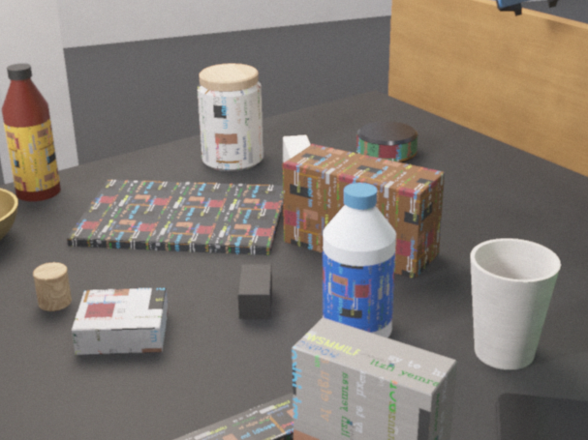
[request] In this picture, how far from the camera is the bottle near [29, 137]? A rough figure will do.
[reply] ~111 cm.
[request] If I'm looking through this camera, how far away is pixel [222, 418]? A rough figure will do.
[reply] ~76 cm.
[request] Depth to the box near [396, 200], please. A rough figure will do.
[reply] ~94 cm.
